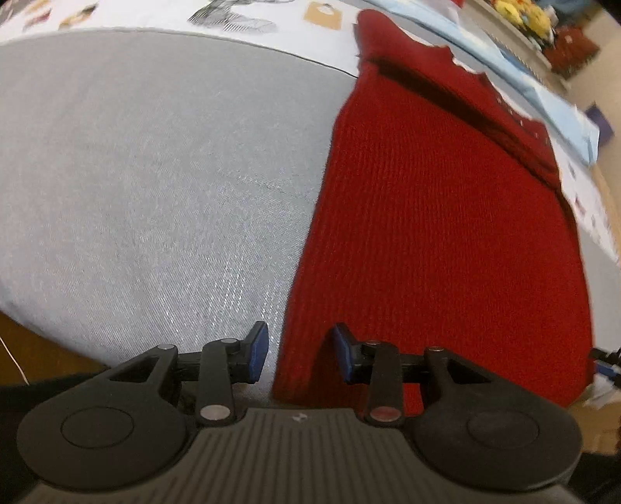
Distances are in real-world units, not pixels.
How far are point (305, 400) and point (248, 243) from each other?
10.5 cm

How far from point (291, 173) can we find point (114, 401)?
0.643ft

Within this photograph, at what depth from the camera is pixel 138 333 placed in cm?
14.7

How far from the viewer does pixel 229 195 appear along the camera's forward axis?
0.646 feet

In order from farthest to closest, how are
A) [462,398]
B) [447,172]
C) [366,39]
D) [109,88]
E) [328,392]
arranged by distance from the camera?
[366,39]
[447,172]
[109,88]
[328,392]
[462,398]

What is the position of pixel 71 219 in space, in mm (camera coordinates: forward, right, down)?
(155, -163, -29)

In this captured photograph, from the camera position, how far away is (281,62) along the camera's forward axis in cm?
26.6

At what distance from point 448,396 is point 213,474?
59 mm

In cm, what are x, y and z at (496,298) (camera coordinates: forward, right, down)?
(21.5, 17.2, 3.4)

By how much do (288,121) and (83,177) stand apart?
0.179 meters

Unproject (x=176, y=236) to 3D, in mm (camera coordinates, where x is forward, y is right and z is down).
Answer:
(176, -82, -15)

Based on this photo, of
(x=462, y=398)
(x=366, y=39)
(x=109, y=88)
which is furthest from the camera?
(x=366, y=39)

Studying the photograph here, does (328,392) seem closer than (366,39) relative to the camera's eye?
Yes

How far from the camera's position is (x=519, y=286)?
231 mm

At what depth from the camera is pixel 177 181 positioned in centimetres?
18.9

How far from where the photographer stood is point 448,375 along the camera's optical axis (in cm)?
7.5

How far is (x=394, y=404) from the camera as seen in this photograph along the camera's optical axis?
0.065 m

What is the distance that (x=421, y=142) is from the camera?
10.61 inches

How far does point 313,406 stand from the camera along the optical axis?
0.487 feet

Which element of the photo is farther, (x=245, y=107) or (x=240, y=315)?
(x=245, y=107)

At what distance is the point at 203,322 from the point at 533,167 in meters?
0.508

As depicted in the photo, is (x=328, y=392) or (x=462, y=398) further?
(x=328, y=392)

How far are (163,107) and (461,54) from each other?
69.6 cm
